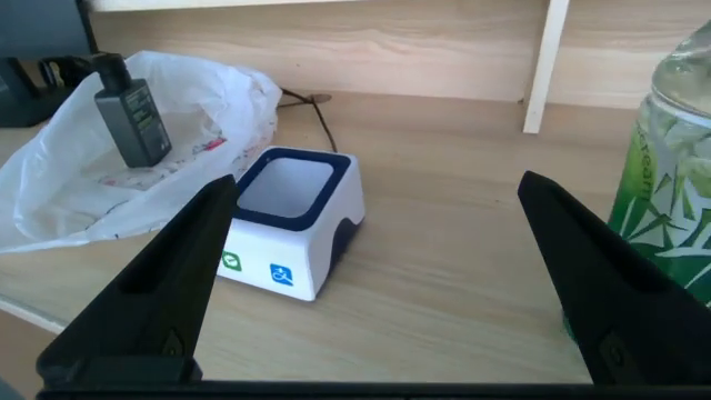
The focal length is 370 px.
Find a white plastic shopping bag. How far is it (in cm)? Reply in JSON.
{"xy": [67, 177], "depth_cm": 42.8}
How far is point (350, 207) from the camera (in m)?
0.32
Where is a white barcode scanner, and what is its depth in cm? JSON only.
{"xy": [291, 226], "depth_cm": 26.7}
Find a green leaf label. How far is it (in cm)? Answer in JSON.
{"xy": [667, 190], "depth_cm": 14.9}
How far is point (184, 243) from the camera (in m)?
0.09
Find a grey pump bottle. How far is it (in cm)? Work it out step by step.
Position in the image: (131, 111)
Edges: (103, 119), (152, 98)
Span in pixels = sqrt((152 - 103)^2 + (119 - 98)^2) = 53 px
Actual span ≈ 6.2 cm
Depth = focal length * actual span / span in pixels = 370 * 6.2 / 53 = 43.3 cm
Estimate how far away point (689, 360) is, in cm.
6.3
